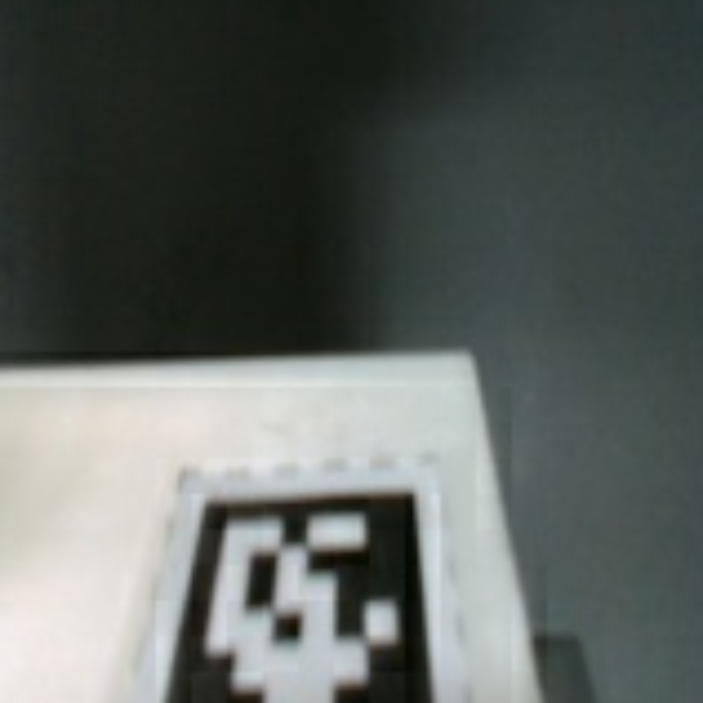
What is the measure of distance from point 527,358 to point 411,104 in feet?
0.115

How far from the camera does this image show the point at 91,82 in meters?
0.117

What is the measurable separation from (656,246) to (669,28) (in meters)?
0.022

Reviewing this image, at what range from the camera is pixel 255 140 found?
11.9 cm

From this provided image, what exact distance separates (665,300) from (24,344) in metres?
0.116

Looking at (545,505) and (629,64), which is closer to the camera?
(629,64)

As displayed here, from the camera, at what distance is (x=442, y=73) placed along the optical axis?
0.117m

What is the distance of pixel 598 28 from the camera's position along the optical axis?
11.5cm

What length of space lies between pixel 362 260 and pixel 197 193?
29 mm

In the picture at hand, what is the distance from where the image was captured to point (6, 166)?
120 mm

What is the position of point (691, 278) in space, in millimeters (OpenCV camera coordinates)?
(62, -7, 126)

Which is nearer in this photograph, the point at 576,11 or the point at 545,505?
the point at 576,11

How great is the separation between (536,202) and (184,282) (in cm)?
6.3

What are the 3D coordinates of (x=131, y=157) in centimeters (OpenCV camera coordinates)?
(-3.7, -1.8, 12.0)

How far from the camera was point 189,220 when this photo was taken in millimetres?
123

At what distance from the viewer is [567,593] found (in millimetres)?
142

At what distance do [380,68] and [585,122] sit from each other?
0.117ft

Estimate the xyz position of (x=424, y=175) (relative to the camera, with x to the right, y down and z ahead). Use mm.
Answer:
(13, -17, 121)

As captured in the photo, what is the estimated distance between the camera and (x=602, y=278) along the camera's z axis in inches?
4.95

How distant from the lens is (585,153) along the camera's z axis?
0.120 m
